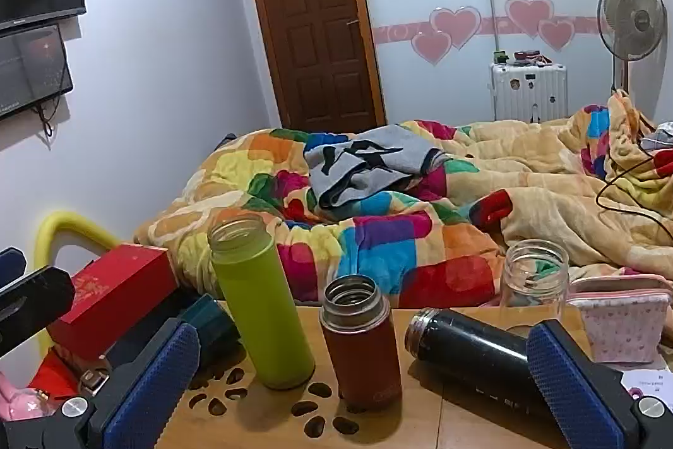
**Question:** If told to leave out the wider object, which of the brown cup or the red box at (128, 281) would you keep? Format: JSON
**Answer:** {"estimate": "the brown cup"}

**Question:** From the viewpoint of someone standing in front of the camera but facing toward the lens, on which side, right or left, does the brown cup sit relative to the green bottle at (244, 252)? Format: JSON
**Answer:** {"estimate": "left"}

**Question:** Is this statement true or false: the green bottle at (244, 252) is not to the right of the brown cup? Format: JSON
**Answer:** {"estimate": "true"}

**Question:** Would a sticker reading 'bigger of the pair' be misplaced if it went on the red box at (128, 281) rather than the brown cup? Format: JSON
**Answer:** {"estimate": "no"}

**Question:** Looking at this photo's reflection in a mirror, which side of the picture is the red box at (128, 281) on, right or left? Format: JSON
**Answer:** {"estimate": "right"}

